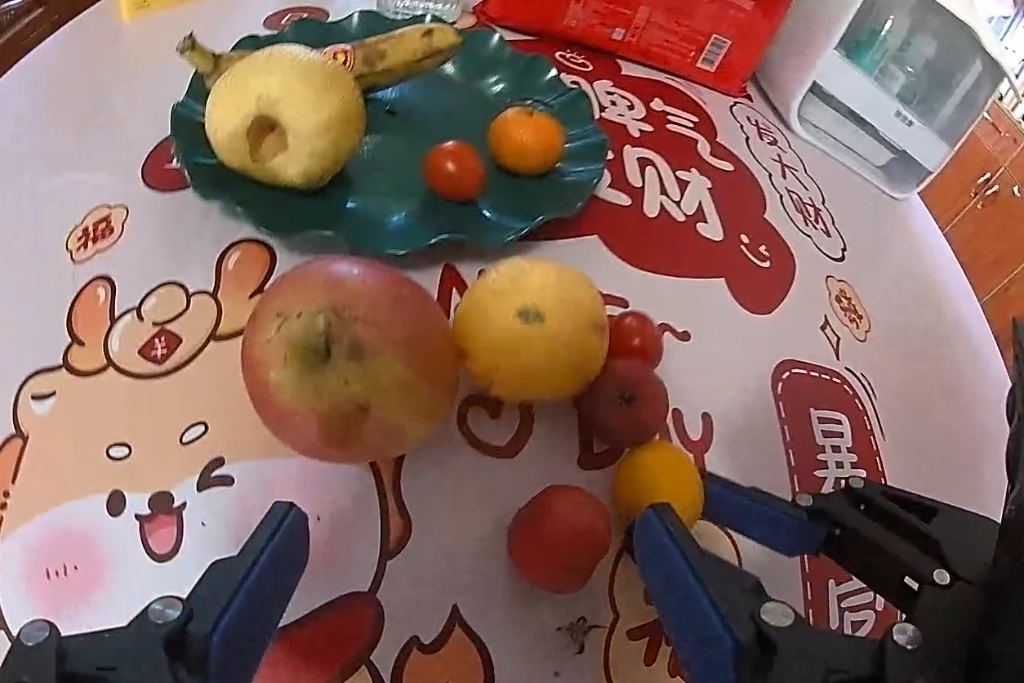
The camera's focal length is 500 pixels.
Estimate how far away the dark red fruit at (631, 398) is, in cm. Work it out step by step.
Physical span ≈ 3.5 cm
Endpoints: (578, 419), (665, 386)
Apparent span = √((665 − 578)² + (419 − 386)²) = 93 px
Distance = focal length × physical span ÷ apparent span = 500 × 3.5 ÷ 93 = 18.8 cm
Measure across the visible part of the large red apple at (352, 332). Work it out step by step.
Physical span ≈ 5.9 cm
Endpoints: (344, 463), (357, 258)
Apparent span = √((357 − 344)² + (463 − 258)²) = 205 px
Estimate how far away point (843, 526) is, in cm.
12.9
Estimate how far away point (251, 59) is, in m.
0.17
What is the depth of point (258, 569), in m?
0.09
